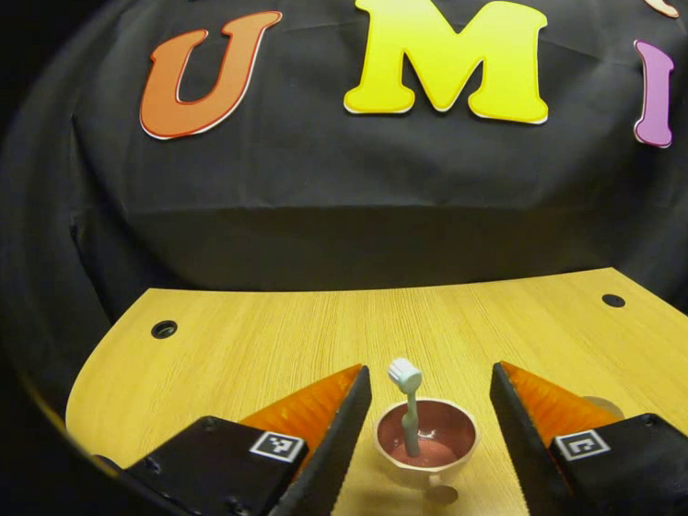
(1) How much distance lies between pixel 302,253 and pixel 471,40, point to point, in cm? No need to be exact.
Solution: ~51 centimetres.
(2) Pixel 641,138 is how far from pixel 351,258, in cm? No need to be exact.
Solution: ~66 centimetres.
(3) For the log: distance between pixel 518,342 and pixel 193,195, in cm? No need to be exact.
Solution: ~58 centimetres.
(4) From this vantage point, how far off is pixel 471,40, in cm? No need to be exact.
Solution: ~33 centimetres.
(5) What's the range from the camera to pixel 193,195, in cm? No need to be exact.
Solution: ~47 centimetres.
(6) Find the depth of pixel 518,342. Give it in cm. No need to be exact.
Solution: ~34 centimetres.
